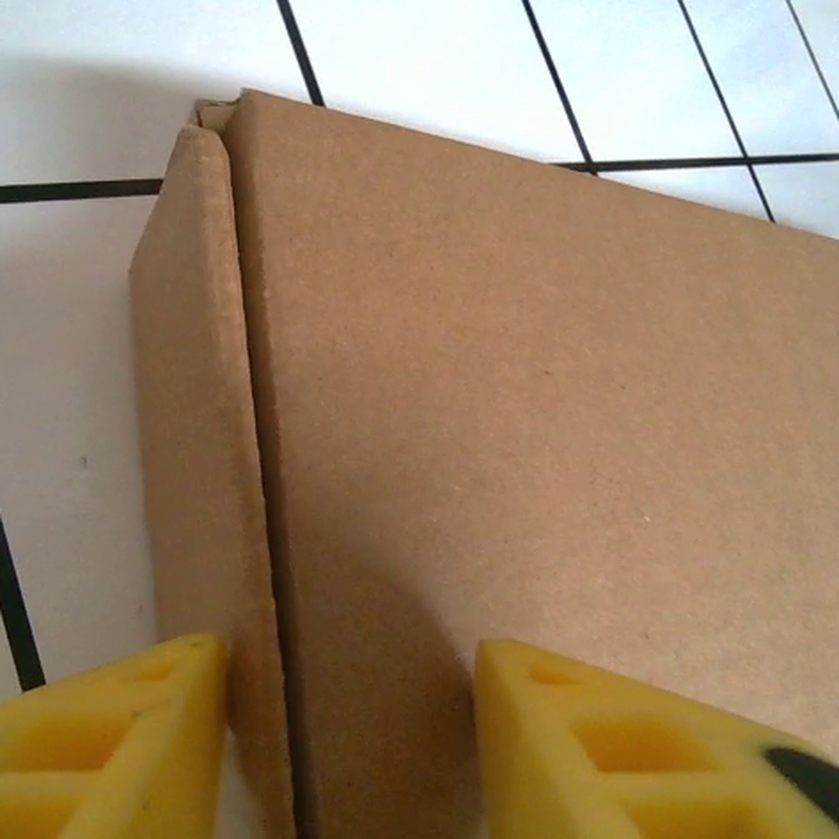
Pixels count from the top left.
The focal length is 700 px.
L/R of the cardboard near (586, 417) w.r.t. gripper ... right
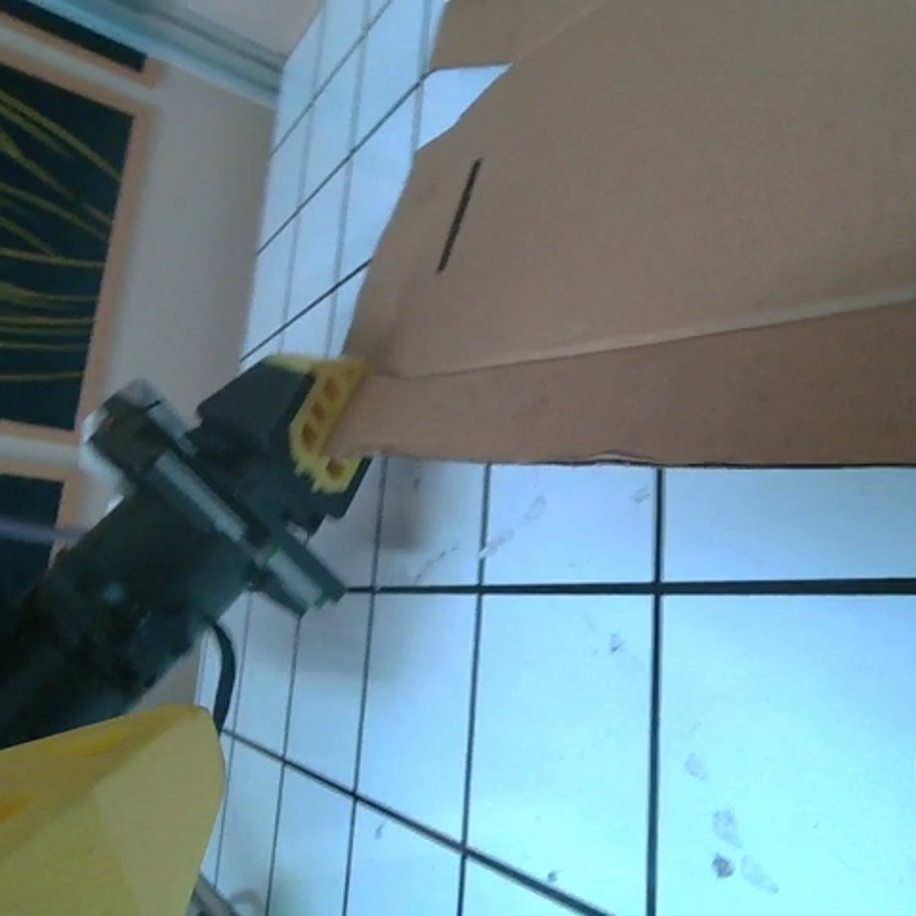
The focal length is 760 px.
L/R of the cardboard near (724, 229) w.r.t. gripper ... right
